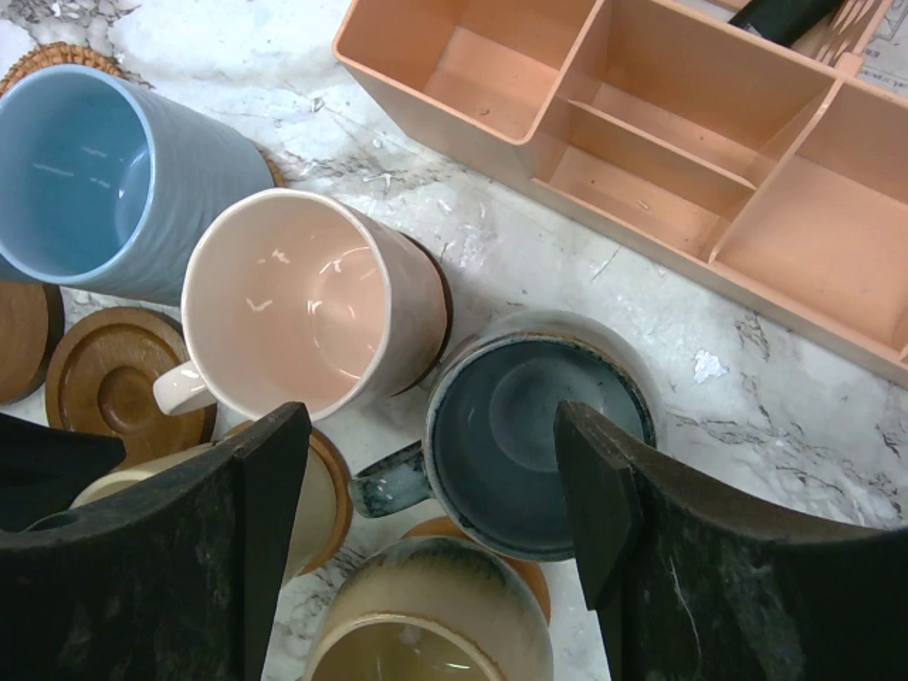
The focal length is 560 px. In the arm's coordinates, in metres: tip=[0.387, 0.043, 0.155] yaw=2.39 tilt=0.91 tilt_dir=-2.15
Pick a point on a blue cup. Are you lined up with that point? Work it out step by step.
Blue cup: pixel (118, 176)
Where the gripper would land if it went straight down: (472, 392)
Gap right in the image ≈ -0.204 m
Gap up in the image ≈ 0.112 m
Image right, in the arm's axes = (cos(yaw), sin(yaw)) = (cos(2.39), sin(2.39)) = (-0.731, 0.683)
Image up, in the arm's axes = (-sin(yaw), cos(yaw)) = (-0.683, -0.731)
Move = gap right × image right + gap up × image up = -0.204 × (-0.731, 0.683) + 0.112 × (-0.683, -0.731) = (0.073, -0.221) m
New position = tip + move = (0.387, 0.043) + (0.073, -0.221) = (0.460, -0.178) m
Distance to move = √(0.073² + (-0.221)²) = 0.233 m
Lined up (within 0.02 m)? 0.233 ≥ 0.02, so no
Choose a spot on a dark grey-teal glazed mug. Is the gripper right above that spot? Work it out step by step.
Dark grey-teal glazed mug: pixel (484, 457)
Where the gripper would land if it went straight down: (472, 392)
Gap right in the image ≈ 0.001 m
Gap up in the image ≈ -0.029 m
Image right, in the arm's axes = (cos(yaw), sin(yaw)) = (cos(2.39), sin(2.39)) = (-0.731, 0.683)
Image up, in the arm's axes = (-sin(yaw), cos(yaw)) = (-0.683, -0.731)
Move = gap right × image right + gap up × image up = 0.001 × (-0.731, 0.683) + (-0.029) × (-0.683, -0.731) = (0.019, 0.022) m
New position = tip + move = (0.387, 0.043) + (0.019, 0.022) = (0.406, 0.065) m
Distance to move = √(0.019² + 0.022²) = 0.029 m
Lined up (within 0.02 m)? 0.029 ≥ 0.02, so no
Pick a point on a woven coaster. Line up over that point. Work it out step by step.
Woven coaster: pixel (58, 53)
Where the gripper would land if it went straight down: (472, 392)
Gap right in the image ≈ -0.259 m
Gap up in the image ≈ 0.195 m
Image right, in the arm's axes = (cos(yaw), sin(yaw)) = (cos(2.39), sin(2.39)) = (-0.731, 0.683)
Image up, in the arm's axes = (-sin(yaw), cos(yaw)) = (-0.683, -0.731)
Move = gap right × image right + gap up × image up = -0.259 × (-0.731, 0.683) + 0.195 × (-0.683, -0.731) = (0.056, -0.319) m
New position = tip + move = (0.387, 0.043) + (0.056, -0.319) = (0.443, -0.276) m
Distance to move = √(0.056² + (-0.319)²) = 0.324 m
Lined up to begin with (within 0.02 m)? 0.324 ≥ 0.02, so no
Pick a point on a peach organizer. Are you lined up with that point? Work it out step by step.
Peach organizer: pixel (735, 156)
Where the gripper would land if it went straight down: (472, 392)
Gap right in the image ≈ 0.112 m
Gap up in the image ≈ 0.102 m
Image right, in the arm's axes = (cos(yaw), sin(yaw)) = (cos(2.39), sin(2.39)) = (-0.731, 0.683)
Image up, in the arm's axes = (-sin(yaw), cos(yaw)) = (-0.683, -0.731)
Move = gap right × image right + gap up × image up = 0.112 × (-0.731, 0.683) + 0.102 × (-0.683, -0.731) = (-0.152, 0.002) m
New position = tip + move = (0.387, 0.043) + (-0.152, 0.002) = (0.235, 0.045) m
Distance to move = √((-0.152)² + 0.002²) = 0.152 m
Lined up (within 0.02 m)? 0.152 ≥ 0.02, so no
